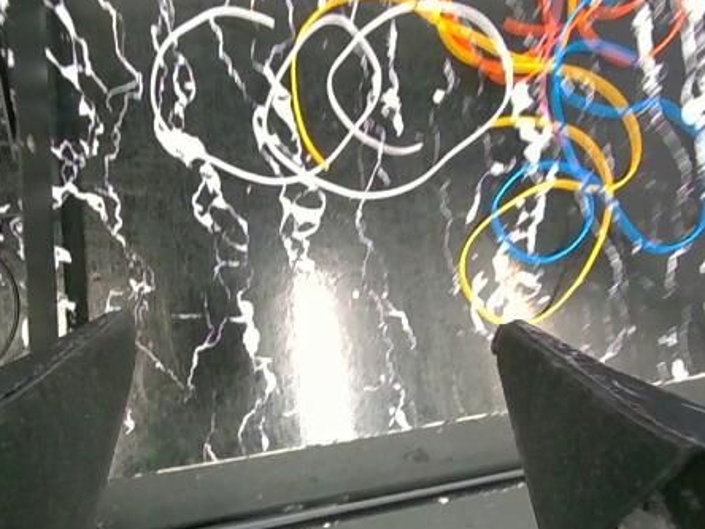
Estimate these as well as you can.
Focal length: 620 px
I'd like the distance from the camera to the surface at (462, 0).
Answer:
38.9 centimeters
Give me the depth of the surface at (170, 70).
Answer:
34.1 centimeters
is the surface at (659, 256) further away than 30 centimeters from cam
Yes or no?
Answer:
Yes
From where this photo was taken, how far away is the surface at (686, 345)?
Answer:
41.5 centimeters
